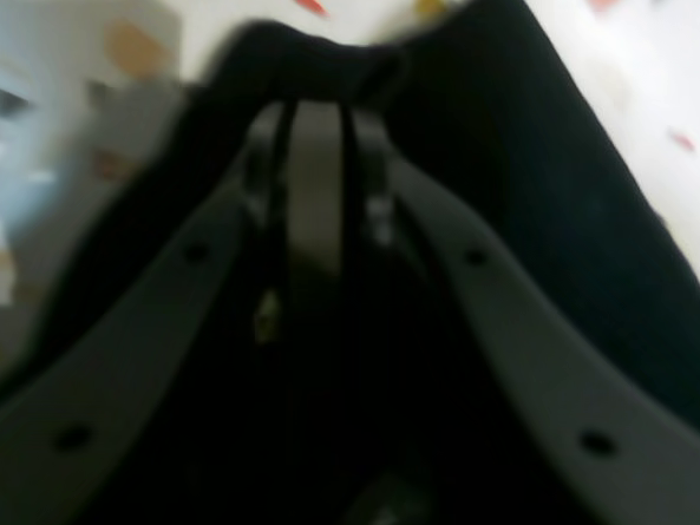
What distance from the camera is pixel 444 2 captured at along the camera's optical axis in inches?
5.42

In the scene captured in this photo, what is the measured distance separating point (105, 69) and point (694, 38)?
13.2 cm

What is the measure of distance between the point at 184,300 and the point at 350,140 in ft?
0.133

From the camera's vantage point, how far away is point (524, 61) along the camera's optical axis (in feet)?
0.452

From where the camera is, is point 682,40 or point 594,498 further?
point 682,40

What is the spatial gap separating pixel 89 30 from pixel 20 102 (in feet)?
0.077

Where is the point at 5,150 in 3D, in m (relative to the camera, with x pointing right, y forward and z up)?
(-0.081, 0.147, 0.026)

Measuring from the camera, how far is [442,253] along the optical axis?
0.083 m

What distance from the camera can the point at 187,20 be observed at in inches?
5.46

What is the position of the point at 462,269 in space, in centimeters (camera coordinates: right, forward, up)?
(1.4, 8.1, -0.1)

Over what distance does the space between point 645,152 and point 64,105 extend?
13.4 cm

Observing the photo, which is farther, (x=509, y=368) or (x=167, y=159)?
(x=167, y=159)

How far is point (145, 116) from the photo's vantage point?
0.145 meters

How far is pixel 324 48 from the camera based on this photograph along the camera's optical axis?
139mm

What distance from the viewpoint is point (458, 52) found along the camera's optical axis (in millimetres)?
136

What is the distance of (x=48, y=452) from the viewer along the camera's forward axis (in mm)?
56

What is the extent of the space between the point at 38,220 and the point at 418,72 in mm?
96

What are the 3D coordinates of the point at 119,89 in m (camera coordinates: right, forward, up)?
(-0.053, 0.143, 0.040)

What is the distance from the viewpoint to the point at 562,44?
141 mm

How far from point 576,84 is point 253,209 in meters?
0.086
